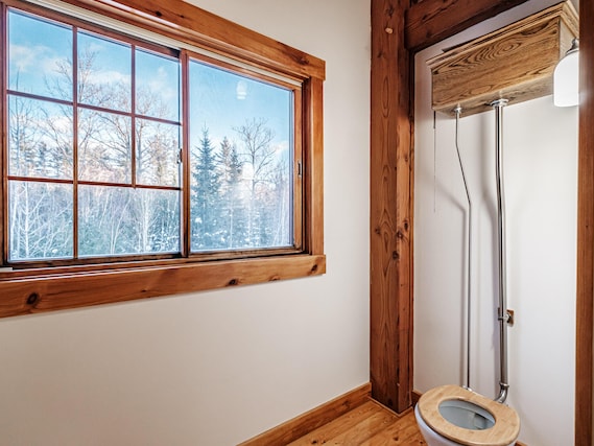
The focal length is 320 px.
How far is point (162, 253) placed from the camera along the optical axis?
140 centimetres

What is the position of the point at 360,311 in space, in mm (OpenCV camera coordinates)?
(410, 573, 2065)

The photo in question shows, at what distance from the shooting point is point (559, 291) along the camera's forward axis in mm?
1456

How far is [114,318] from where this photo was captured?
1214mm

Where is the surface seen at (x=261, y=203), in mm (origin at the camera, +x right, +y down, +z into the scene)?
(-193, -107, 1715)

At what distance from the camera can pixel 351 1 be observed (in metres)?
1.97

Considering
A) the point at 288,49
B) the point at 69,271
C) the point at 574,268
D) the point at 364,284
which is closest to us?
the point at 69,271

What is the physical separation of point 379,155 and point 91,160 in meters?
1.55

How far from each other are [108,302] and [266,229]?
2.69 ft

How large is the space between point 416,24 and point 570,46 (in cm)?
86

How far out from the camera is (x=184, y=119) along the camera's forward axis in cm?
144

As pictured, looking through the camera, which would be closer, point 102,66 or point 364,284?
point 102,66

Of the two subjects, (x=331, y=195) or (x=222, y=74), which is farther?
(x=331, y=195)

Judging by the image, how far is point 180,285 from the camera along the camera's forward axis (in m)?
1.35

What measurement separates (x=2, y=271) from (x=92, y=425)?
649mm

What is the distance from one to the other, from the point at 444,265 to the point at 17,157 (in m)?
2.07

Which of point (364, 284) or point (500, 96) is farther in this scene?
point (364, 284)

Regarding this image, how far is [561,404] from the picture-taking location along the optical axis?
145 cm

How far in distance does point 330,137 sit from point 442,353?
144 centimetres

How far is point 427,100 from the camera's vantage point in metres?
1.96

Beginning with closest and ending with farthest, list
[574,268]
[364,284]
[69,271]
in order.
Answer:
[69,271], [574,268], [364,284]

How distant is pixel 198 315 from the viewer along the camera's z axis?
141cm

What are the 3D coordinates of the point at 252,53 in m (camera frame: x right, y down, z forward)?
(-0.22, -0.83, 1.56)
